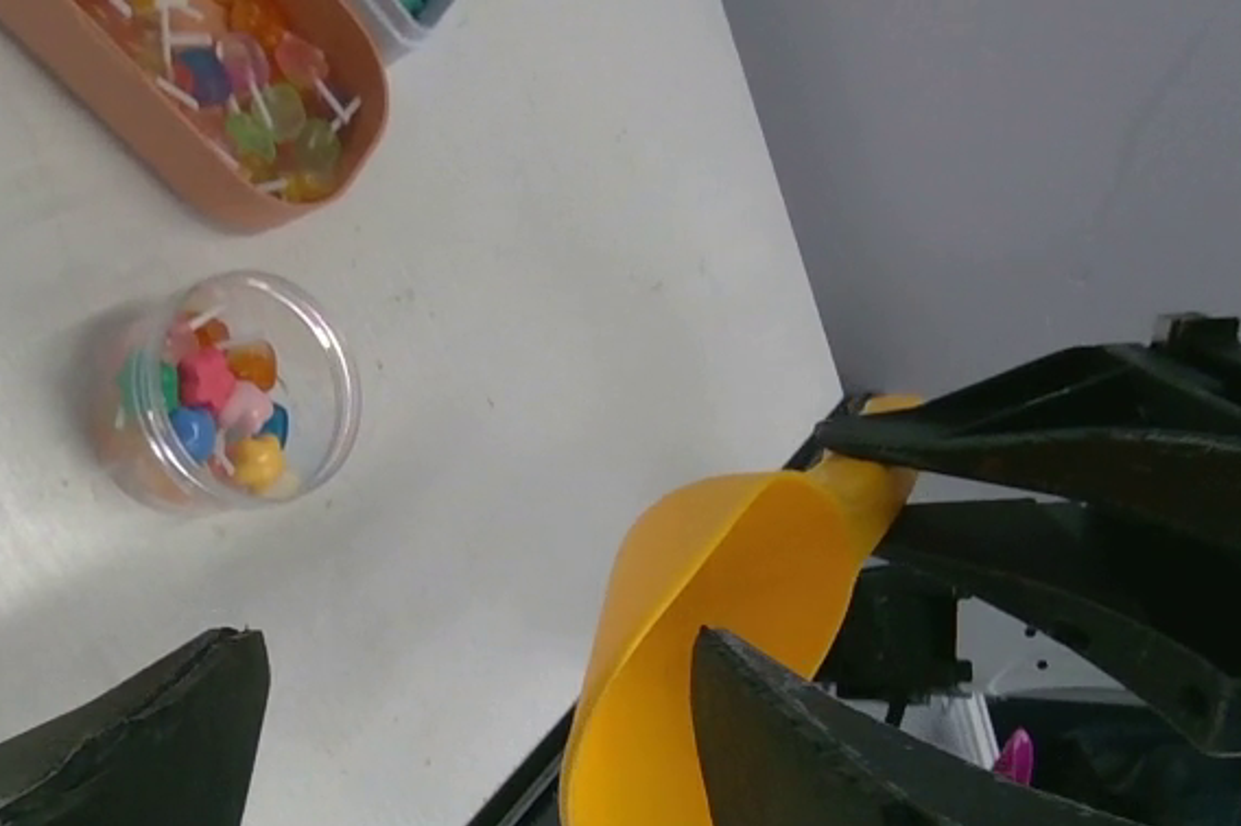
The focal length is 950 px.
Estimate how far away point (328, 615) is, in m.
0.419
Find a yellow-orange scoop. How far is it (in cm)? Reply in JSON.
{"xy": [774, 580], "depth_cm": 22.9}
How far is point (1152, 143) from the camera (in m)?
0.634
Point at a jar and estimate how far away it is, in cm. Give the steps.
Location: (228, 383)
Edge pixels: (173, 300), (271, 505)
Size in the image = sqrt((271 - 173)^2 + (505 - 300)^2) = 227 px
Real size: about 8.2 cm
Distance from the camera = focal length * real size / size in the image = 950 * 8.2 / 227 = 34.3 cm
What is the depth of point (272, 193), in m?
0.375
